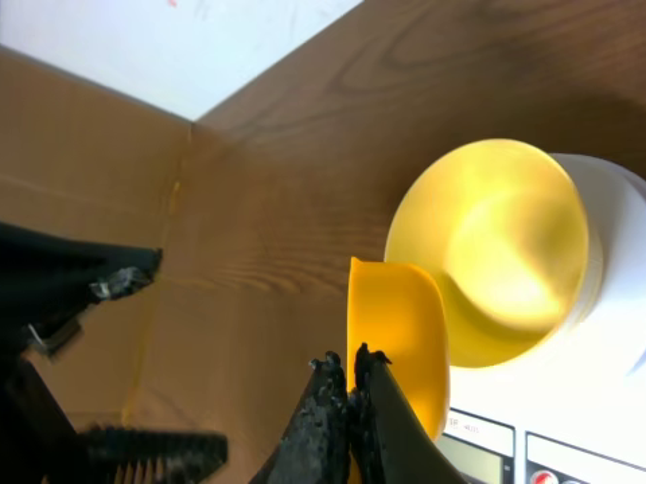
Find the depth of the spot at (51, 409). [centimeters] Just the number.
19.8
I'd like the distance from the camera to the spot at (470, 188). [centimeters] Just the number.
25.4
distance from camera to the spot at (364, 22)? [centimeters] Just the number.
50.4
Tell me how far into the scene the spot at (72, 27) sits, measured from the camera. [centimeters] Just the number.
68.4
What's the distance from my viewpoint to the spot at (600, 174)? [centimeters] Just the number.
21.8
